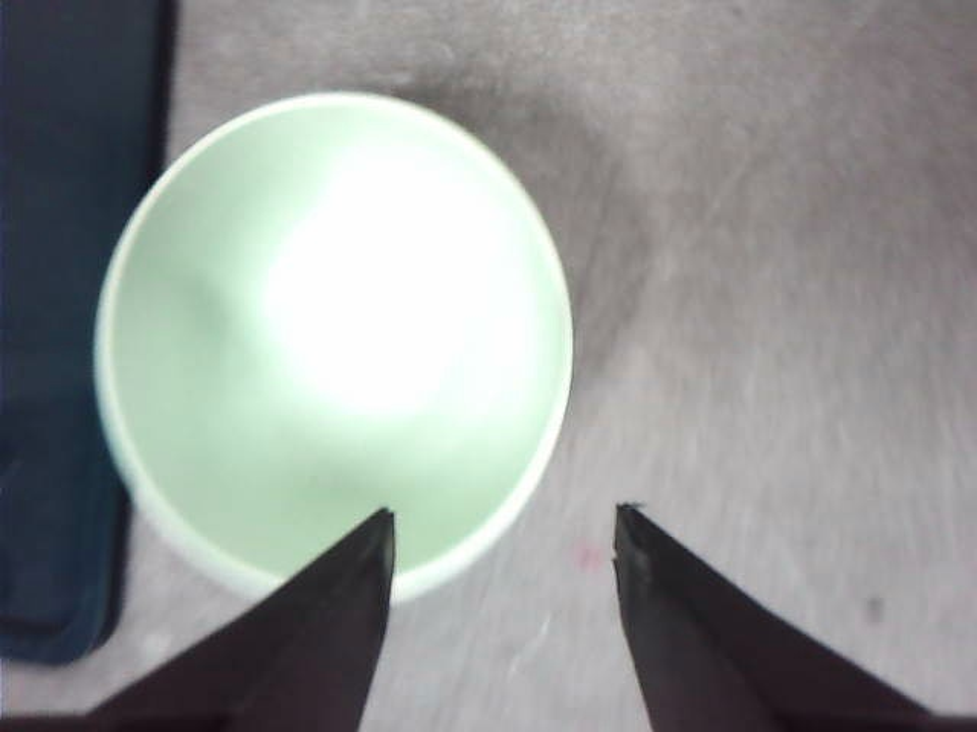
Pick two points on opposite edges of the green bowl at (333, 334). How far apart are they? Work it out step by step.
Actual span ≈ 13.7 cm
Edge pixels: (97, 332), (571, 357)
Apparent span = √((571 − 97)² + (357 − 332)²) = 475 px
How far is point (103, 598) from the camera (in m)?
0.25
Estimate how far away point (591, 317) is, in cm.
22.9
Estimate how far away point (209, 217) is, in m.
0.21
